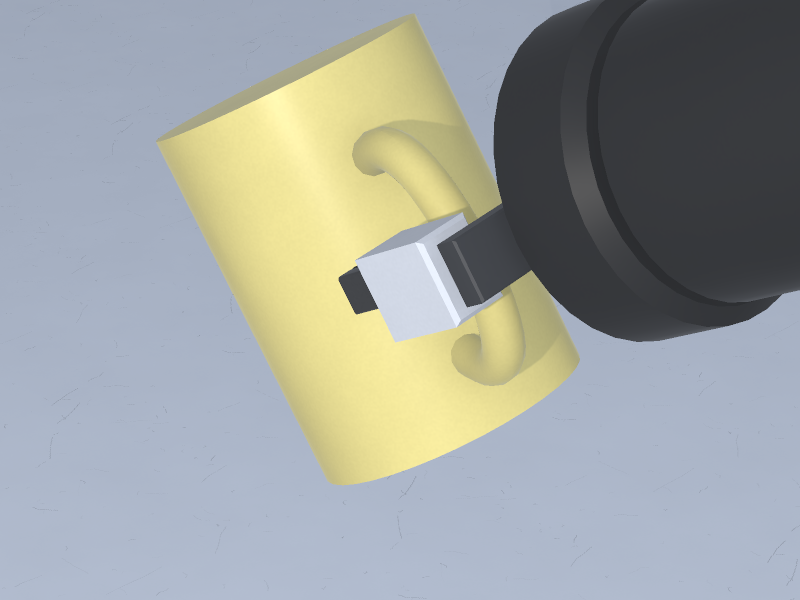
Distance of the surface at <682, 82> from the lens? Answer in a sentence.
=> I'd estimate 44.6 centimetres.
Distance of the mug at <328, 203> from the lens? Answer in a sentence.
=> I'd estimate 54.0 centimetres.
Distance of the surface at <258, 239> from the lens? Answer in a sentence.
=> I'd estimate 54.8 centimetres.
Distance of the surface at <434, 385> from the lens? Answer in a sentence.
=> I'd estimate 54.7 centimetres.
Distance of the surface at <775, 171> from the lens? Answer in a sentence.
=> I'd estimate 43.2 centimetres.
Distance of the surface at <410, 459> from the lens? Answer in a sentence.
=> I'd estimate 55.2 centimetres.
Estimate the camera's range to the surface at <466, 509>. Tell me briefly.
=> Somewhere near 100.5 centimetres.
